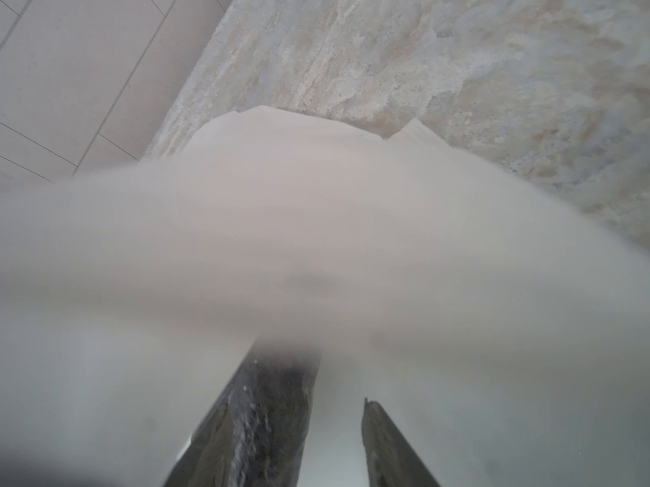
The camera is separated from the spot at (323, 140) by twenty-six centimetres.
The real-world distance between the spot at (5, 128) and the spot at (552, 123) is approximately sixty-one centimetres.
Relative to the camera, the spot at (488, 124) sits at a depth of twenty centimetres.
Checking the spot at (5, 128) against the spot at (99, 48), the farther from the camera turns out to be the spot at (99, 48).
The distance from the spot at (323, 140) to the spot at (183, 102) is twenty-nine centimetres.
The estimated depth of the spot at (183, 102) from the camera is forty-two centimetres.
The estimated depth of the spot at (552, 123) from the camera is nineteen centimetres.
